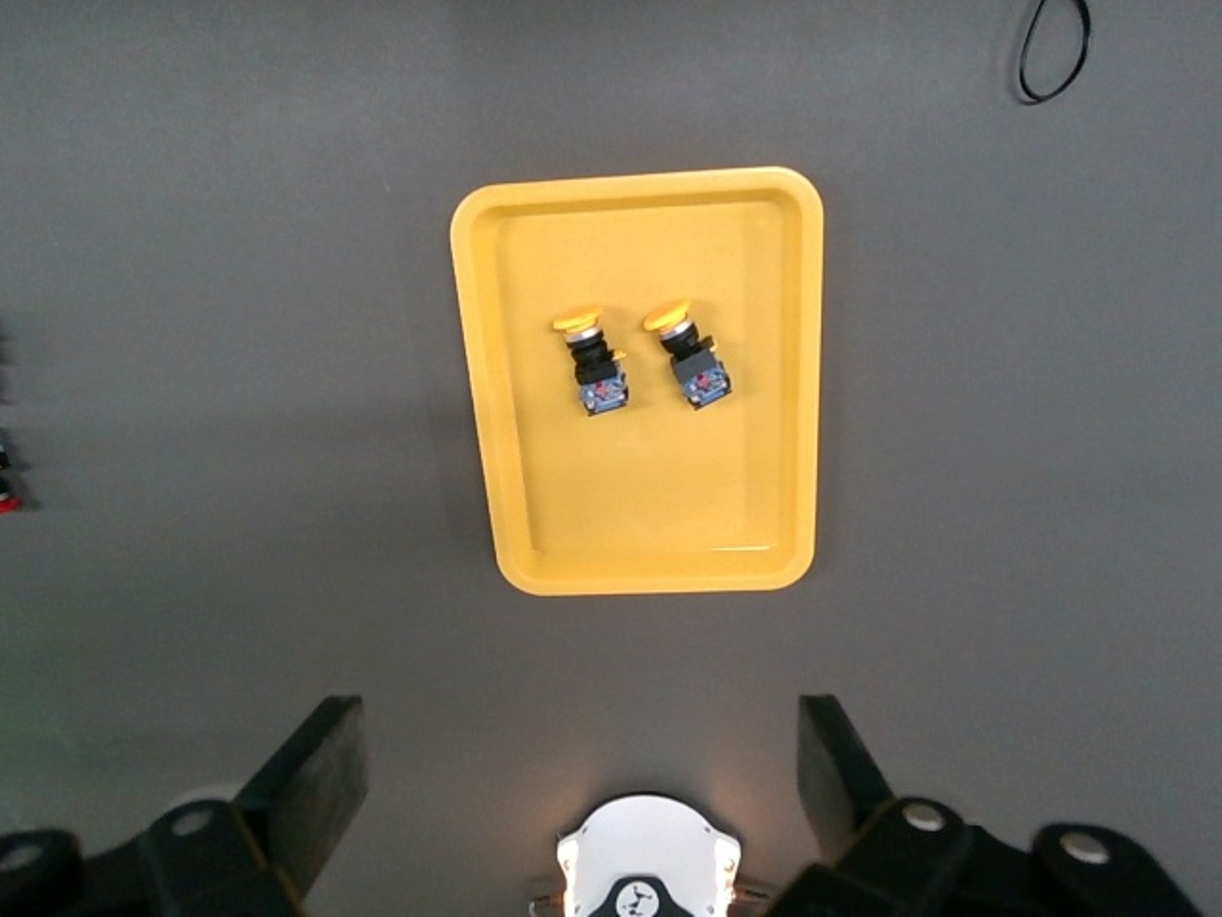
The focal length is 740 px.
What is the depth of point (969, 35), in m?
0.49
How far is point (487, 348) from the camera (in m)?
0.57
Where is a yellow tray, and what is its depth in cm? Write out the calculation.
Position in the image: (650, 516)
Edges: (636, 177), (646, 593)
Apparent span = sqrt((646 - 636)^2 + (593 - 177)^2) = 416 px
True span ≈ 33.5 cm
Depth = focal length * true span / apparent span = 740 * 33.5 / 416 = 59.6 cm
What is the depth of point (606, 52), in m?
0.51
